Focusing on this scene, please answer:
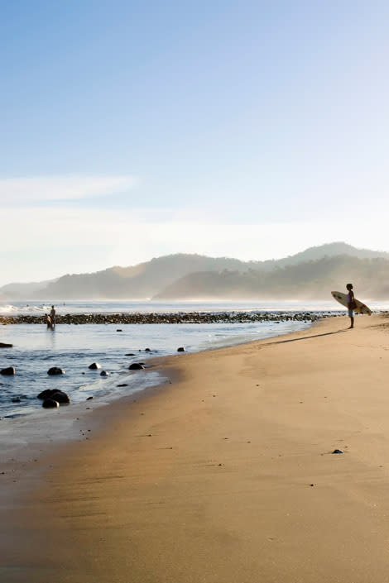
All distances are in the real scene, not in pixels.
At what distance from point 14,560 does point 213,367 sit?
13153 mm

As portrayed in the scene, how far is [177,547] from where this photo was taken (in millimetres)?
4434

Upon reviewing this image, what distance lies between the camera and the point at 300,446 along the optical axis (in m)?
7.20

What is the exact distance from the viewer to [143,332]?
138 ft

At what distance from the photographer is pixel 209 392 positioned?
40.8ft

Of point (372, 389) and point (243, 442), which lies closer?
point (243, 442)

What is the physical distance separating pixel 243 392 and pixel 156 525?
7.23 meters

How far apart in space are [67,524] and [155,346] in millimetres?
23447

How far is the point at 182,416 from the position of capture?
989 cm

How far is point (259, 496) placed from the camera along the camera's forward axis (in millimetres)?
5469

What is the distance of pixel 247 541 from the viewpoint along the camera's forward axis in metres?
4.48

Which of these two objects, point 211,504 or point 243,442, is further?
point 243,442

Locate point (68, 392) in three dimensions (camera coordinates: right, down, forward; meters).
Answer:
(-3.31, 2.64, 14.14)

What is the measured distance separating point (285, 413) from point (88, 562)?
563 centimetres

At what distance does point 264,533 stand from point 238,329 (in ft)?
126

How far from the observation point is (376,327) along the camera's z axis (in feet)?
95.7

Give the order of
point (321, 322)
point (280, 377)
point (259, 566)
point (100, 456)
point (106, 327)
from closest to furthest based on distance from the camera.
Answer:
point (259, 566) → point (100, 456) → point (280, 377) → point (321, 322) → point (106, 327)

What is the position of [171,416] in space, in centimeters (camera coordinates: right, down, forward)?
(-42, 231, 1000)

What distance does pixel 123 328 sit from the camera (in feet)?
157

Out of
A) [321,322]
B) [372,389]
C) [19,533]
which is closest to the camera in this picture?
[19,533]

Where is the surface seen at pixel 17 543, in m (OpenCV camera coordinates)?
(-1.51, 2.15, 4.61)

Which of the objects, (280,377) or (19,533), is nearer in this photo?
(19,533)

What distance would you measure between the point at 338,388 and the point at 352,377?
4.77ft
